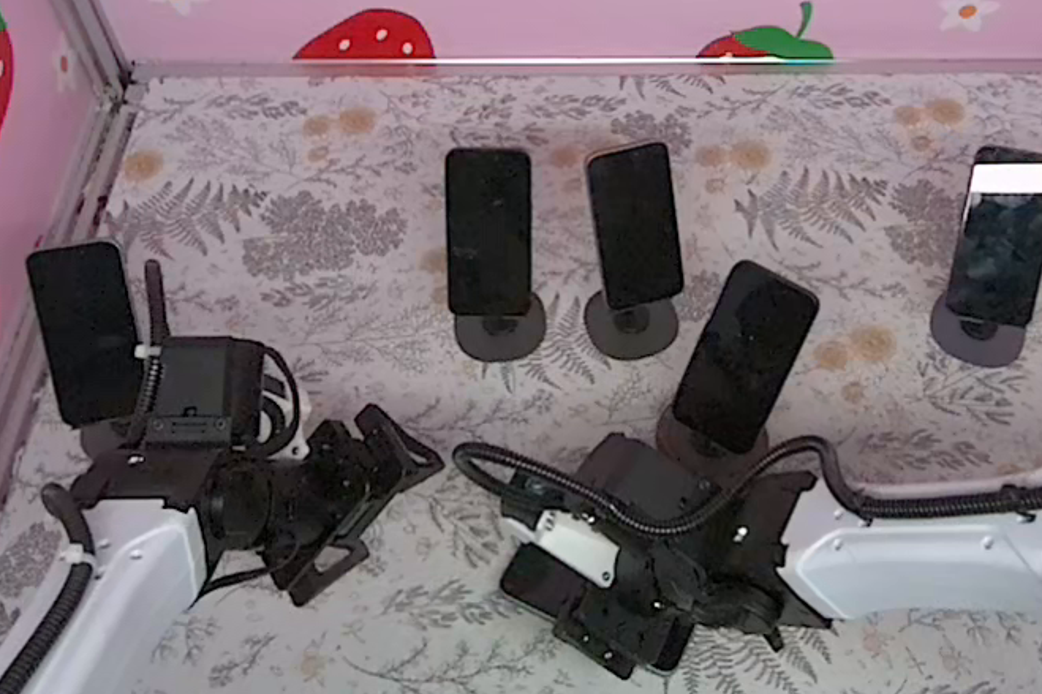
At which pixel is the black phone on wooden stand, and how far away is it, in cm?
(734, 373), 101.6 cm
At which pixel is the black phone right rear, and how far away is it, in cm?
(1009, 206), 95.9 cm
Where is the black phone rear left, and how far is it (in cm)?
(490, 215), 95.2 cm
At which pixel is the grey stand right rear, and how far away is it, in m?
(981, 343), 1.022 m
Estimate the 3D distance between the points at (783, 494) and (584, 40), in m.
0.678
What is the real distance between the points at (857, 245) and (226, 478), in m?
0.654
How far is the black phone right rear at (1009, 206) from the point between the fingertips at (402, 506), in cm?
54.4
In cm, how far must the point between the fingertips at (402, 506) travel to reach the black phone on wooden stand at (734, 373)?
31.8
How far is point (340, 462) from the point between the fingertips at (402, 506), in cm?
10.8
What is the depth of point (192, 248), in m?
1.092
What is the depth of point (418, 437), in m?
0.965
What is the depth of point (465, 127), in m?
1.190
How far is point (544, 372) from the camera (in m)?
1.006
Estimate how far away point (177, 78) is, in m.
1.233
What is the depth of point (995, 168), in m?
0.954
